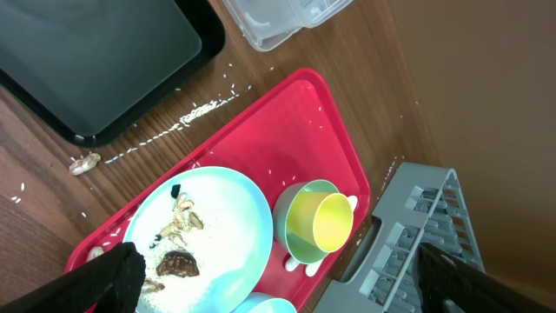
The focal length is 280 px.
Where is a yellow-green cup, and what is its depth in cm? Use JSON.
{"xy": [315, 224], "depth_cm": 36.7}
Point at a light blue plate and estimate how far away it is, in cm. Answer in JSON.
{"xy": [221, 189], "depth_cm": 34.0}
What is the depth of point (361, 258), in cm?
51.2
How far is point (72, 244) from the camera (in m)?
0.259
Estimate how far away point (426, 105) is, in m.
0.669
